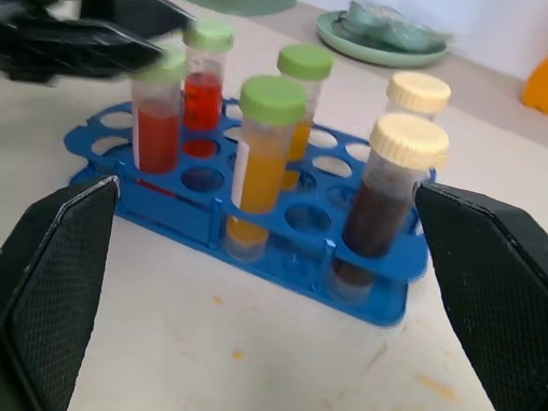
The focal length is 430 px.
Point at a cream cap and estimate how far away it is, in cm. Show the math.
Position in the image: (412, 142)
Endpoints: (373, 129), (445, 153)
Size in the image = sqrt((445 - 373)**2 + (153 - 129)**2) = 76 px
Real size ~ 3.3 cm
Distance = focal length * real size / size in the image = 430 * 3.3 / 76 = 18.7 cm
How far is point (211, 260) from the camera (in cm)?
28.0
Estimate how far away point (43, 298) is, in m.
0.063
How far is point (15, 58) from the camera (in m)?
0.216
